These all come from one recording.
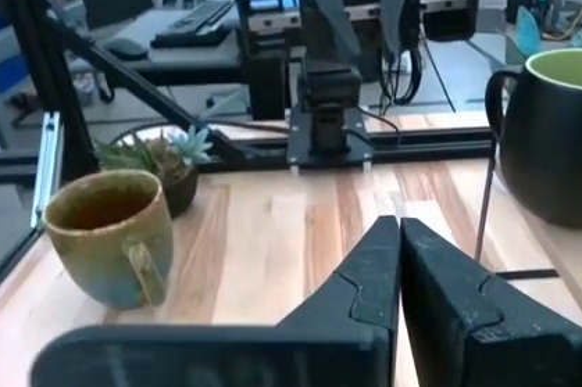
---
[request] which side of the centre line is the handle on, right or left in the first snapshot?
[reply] Left.
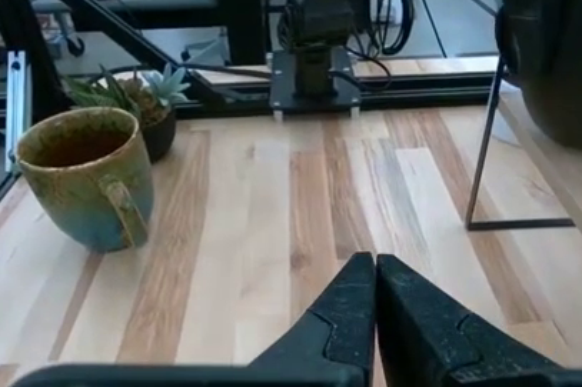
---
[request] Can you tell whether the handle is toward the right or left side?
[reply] Left.
